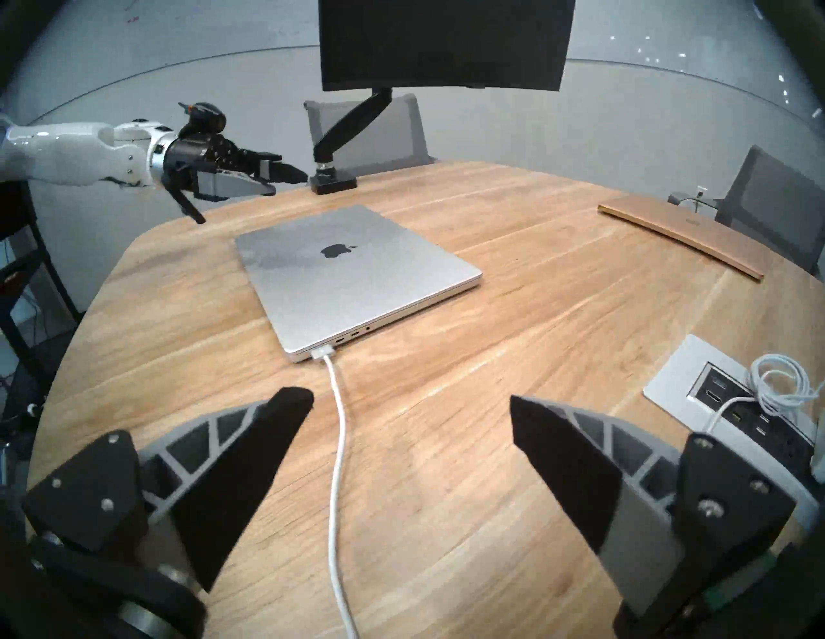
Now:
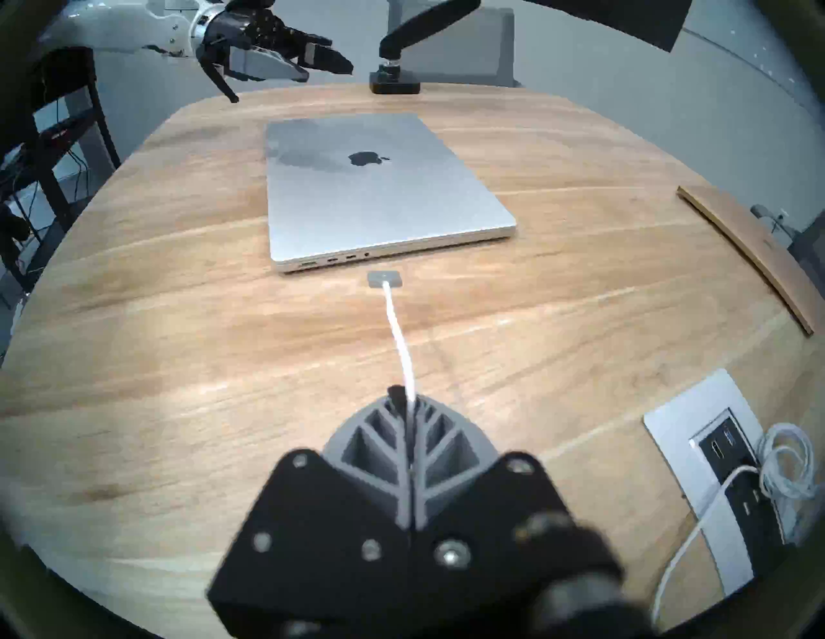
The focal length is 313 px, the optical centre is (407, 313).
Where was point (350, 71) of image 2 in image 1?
[305, 179]
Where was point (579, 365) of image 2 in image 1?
[574, 368]
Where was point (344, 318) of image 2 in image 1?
[367, 387]
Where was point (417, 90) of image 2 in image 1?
[354, 185]
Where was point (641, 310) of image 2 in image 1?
[604, 311]
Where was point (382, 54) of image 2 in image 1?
[317, 160]
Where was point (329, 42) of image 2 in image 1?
[279, 157]
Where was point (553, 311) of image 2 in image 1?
[535, 334]
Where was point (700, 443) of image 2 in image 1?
[697, 396]
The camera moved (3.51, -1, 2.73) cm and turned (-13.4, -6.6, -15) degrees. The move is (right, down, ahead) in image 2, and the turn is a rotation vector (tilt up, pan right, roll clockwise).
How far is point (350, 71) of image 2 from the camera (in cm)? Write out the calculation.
Match in image 1: (305, 179)
Lens distortion: too large to triangulate
Depth ≈ 33.2 cm
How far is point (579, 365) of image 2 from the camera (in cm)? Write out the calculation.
Match in image 1: (574, 368)
Lens distortion: small
Corrected for the turn = (574, 368) rotated by (13.4, 6.6, 15) degrees = (606, 344)
Disparity in x = 606 - 579 = 27 px
Pixels from centre = 606 - 407 = 199 px
Depth = (focal length * move right - pixels from centre * move ahead) / disparity = (313 * 3.51 - 199 * 2.73) / 27 = (1098.63 - 543.27) / 27 = 555.36 / 27 = 20.6 cm
